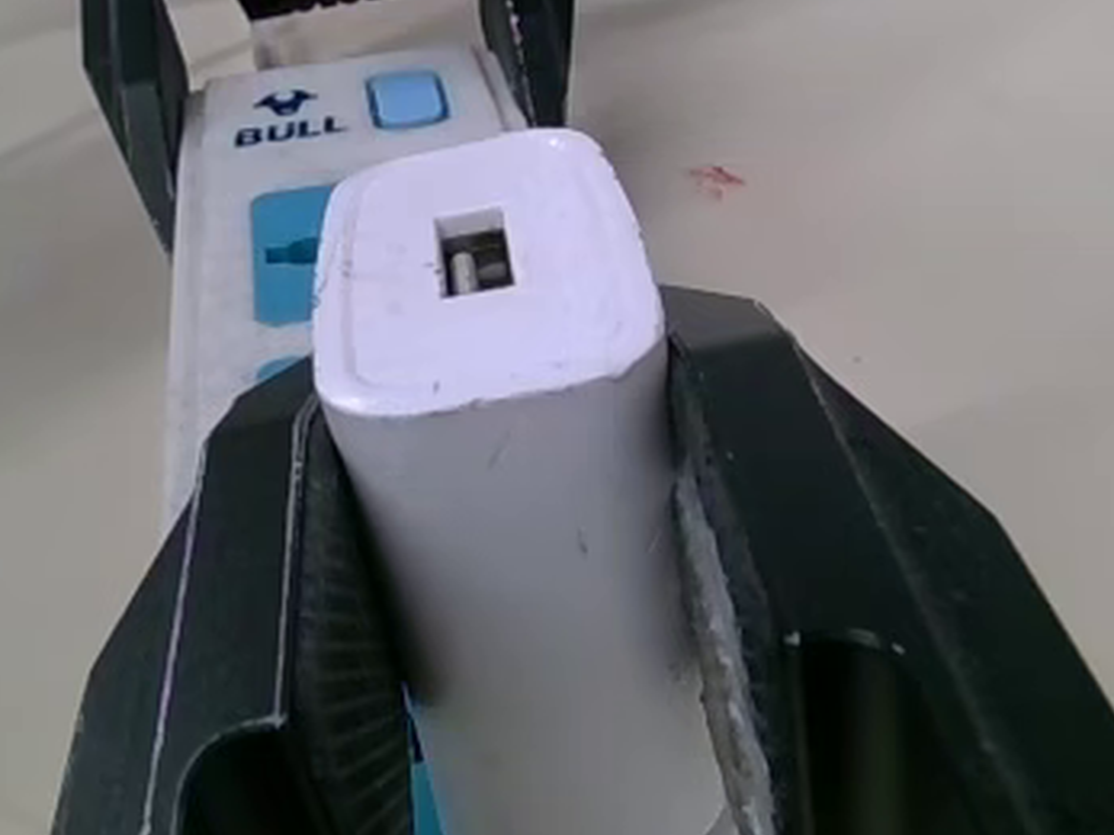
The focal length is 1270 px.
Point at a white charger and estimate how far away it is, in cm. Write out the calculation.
Position in the image: (508, 419)
Opposite edges: (378, 537), (671, 478)
Span in the image = √((671 - 378)² + (537 - 478)²) = 299 px
Real span ≈ 1.9 cm
Depth = focal length · real span / span in the image = 1270 · 1.9 / 299 = 8.1 cm
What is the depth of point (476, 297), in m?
0.084
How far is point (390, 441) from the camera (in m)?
0.077
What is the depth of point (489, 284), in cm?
9.0
